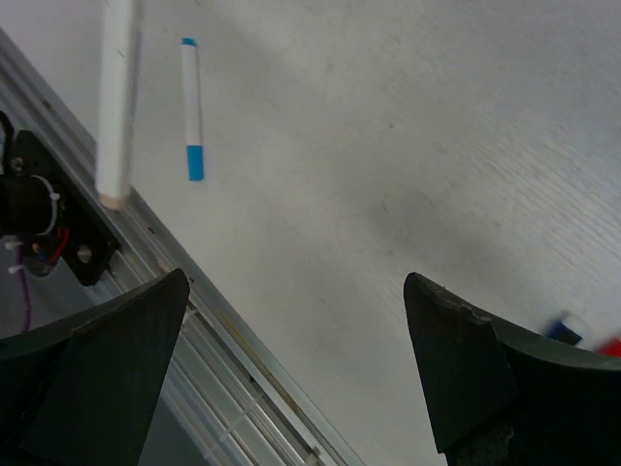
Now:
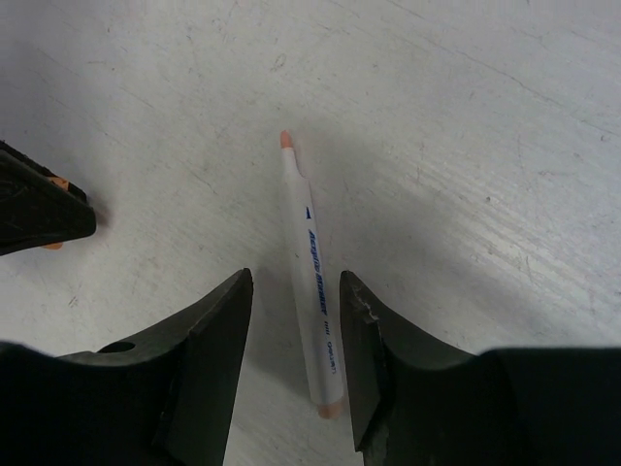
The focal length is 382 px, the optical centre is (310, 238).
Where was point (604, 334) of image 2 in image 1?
out of view
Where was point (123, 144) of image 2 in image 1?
out of view
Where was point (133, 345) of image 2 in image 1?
on the gripper
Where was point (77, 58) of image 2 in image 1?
out of view
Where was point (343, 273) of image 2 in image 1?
on the gripper
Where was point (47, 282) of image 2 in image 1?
[311, 54]
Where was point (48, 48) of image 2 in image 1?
out of view
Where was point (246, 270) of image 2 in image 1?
on the gripper
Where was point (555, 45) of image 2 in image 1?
out of view
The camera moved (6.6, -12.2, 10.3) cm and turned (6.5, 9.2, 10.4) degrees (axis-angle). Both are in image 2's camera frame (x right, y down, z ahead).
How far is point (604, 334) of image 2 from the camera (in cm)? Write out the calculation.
Match in image 1: out of view, so can't triangulate
Depth by eye ≈ 12.8 cm
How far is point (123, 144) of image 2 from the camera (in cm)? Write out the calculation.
Match in image 1: out of view, so can't triangulate
Depth by eye ≈ 17.7 cm
